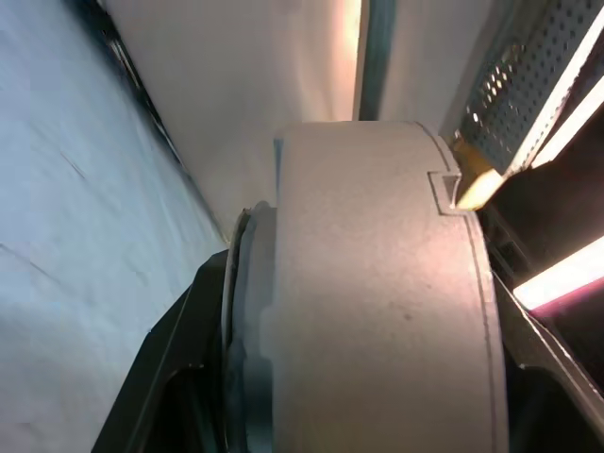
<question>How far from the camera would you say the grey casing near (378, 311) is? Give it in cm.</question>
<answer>The camera is 6.0 cm from the grey casing near (378, 311).</answer>
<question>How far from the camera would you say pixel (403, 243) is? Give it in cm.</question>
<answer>The camera is 6.3 cm from pixel (403, 243).</answer>
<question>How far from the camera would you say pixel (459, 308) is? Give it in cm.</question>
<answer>The camera is 6.0 cm from pixel (459, 308).</answer>
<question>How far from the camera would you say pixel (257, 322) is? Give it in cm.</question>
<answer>The camera is 6.6 cm from pixel (257, 322).</answer>
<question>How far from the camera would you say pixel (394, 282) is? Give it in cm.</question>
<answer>The camera is 6.1 cm from pixel (394, 282).</answer>
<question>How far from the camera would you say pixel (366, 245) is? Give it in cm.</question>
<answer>The camera is 6.3 cm from pixel (366, 245).</answer>
